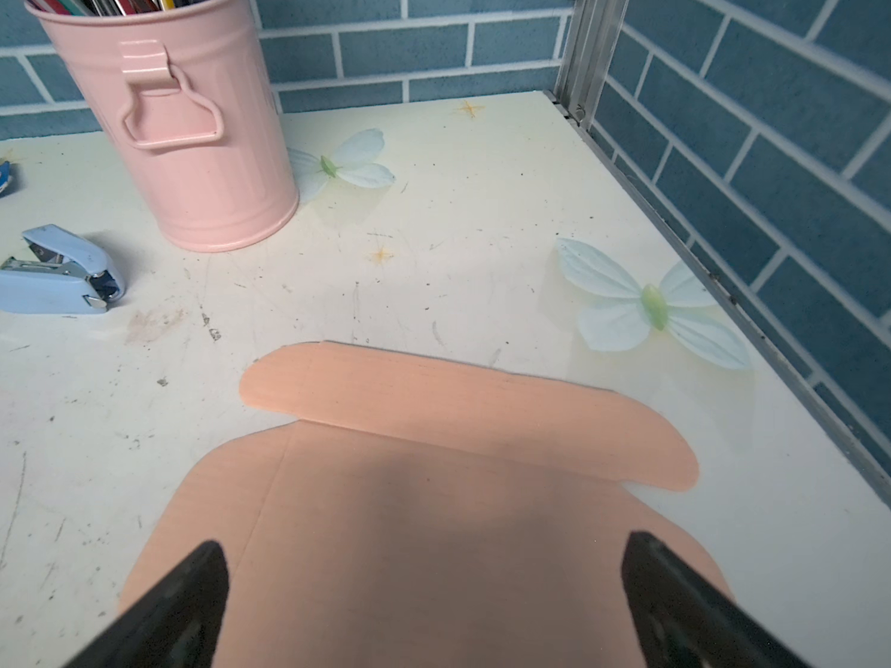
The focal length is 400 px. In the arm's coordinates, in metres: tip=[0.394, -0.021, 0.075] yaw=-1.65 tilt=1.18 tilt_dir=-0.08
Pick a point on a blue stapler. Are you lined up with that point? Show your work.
Blue stapler: pixel (46, 273)
Where the gripper would land if it went straight down: (417, 606)
Error right in the image ~ -0.189 m
Error up in the image ~ 0.132 m
Image right, in the arm's axes = (cos(yaw), sin(yaw)) = (cos(-1.65), sin(-1.65)) = (-0.079, -0.997)
Image up, in the arm's axes = (-sin(yaw), cos(yaw)) = (0.997, -0.079)
Move = error right * image right + error up * image up = -0.189 * (-0.079, -0.997) + 0.132 * (0.997, -0.079) = (0.147, 0.178) m
Goal = tip + move = (0.394, -0.021) + (0.147, 0.178) = (0.541, 0.157) m
Distance to move = sqrt(0.147**2 + 0.178**2) = 0.231 m
Lined up (within 0.02 m)? 0.231 >= 0.02, so no
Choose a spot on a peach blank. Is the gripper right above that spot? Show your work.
Peach blank: pixel (427, 498)
Where the gripper would land if it went straight down: (417, 606)
Error right in the image ~ 0.004 m
Error up in the image ~ 0.035 m
Image right, in the arm's axes = (cos(yaw), sin(yaw)) = (cos(-1.65), sin(-1.65)) = (-0.079, -0.997)
Image up, in the arm's axes = (-sin(yaw), cos(yaw)) = (0.997, -0.079)
Move = error right * image right + error up * image up = 0.004 * (-0.079, -0.997) + 0.035 * (0.997, -0.079) = (0.035, -0.007) m
Goal = tip + move = (0.394, -0.021) + (0.035, -0.007) = (0.429, -0.028) m
Distance to move = sqrt(0.035**2 + (-0.007)**2) = 0.036 m
Lined up (within 0.02 m)? 0.036 >= 0.02, so no
